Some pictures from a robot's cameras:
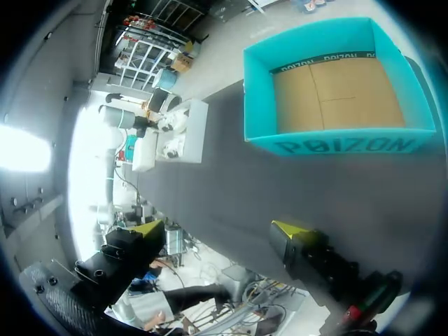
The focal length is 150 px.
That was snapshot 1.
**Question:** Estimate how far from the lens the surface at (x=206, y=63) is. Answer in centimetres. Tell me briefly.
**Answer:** The camera depth at the surface at (x=206, y=63) is 224.6 cm.

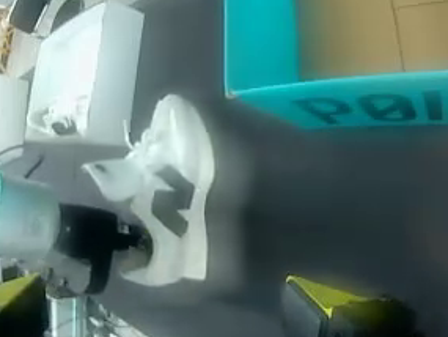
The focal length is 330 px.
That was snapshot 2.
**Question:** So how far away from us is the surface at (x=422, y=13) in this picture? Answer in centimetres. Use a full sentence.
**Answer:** The camera is separated from the surface at (x=422, y=13) by 31.0 cm.

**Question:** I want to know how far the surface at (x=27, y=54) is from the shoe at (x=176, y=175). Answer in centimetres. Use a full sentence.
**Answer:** The distance of the surface at (x=27, y=54) from the shoe at (x=176, y=175) is about 391.5 cm.

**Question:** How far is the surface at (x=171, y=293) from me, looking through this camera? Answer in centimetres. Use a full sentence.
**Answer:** From where the picture was taken, the surface at (x=171, y=293) is about 53.5 cm away.

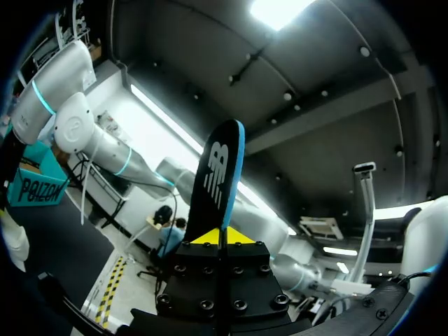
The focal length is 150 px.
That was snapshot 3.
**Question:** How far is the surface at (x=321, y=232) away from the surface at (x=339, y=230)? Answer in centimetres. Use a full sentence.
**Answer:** Taking depth into account, the surface at (x=321, y=232) and the surface at (x=339, y=230) are 59.8 cm apart.

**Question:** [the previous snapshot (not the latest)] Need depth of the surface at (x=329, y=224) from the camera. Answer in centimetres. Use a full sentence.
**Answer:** The distance from the camera to the surface at (x=329, y=224) is 38.4 cm.

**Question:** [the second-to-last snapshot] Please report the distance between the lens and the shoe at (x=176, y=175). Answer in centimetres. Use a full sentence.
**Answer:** The range from the camera to the shoe at (x=176, y=175) is 45.9 cm.

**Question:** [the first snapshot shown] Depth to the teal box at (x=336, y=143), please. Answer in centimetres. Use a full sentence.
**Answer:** The distance between the lens and the teal box at (x=336, y=143) is 20.8 cm.

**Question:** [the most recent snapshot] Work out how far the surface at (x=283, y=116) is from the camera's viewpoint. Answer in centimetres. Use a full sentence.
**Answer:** Looking through the camera, the surface at (x=283, y=116) is about 206.7 cm away.

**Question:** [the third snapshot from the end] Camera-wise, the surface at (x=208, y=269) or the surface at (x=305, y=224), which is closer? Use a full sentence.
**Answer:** Comparing the surface at (x=208, y=269) with the surface at (x=305, y=224), the nearer to the camera is the surface at (x=305, y=224).

